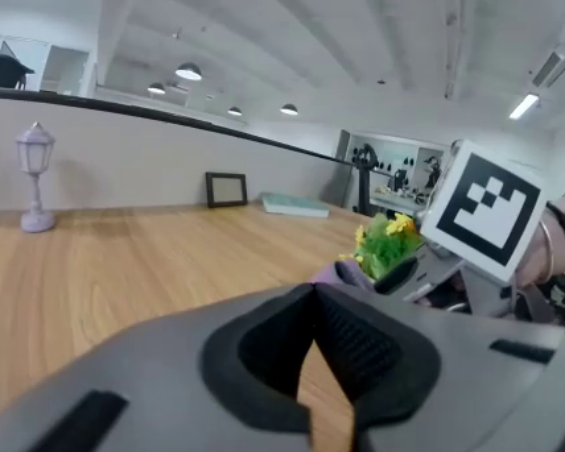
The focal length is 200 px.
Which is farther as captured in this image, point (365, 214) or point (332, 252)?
point (365, 214)

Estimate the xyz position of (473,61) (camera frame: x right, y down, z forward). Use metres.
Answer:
(3.356, -2.799, 1.762)

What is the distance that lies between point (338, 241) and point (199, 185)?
45.5cm

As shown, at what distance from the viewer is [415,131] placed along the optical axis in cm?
411.0

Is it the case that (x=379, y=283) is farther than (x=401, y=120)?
No

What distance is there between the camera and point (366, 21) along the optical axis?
2055mm

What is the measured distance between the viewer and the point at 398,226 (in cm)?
24.7

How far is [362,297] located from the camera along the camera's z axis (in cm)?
9.6

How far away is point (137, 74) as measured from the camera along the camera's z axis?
4224 mm

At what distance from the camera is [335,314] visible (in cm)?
9.2

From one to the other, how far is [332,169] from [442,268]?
1181 mm

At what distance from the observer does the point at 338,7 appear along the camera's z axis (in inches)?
75.21

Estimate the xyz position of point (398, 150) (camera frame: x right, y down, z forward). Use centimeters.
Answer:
(344.1, -217.2, 500.8)

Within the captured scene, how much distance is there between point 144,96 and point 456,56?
774.1 cm

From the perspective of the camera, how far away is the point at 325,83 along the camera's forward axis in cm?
482.5

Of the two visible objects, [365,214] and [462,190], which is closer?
[462,190]

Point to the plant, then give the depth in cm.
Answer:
[388, 241], 24.9 cm

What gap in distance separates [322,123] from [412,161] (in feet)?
9.726
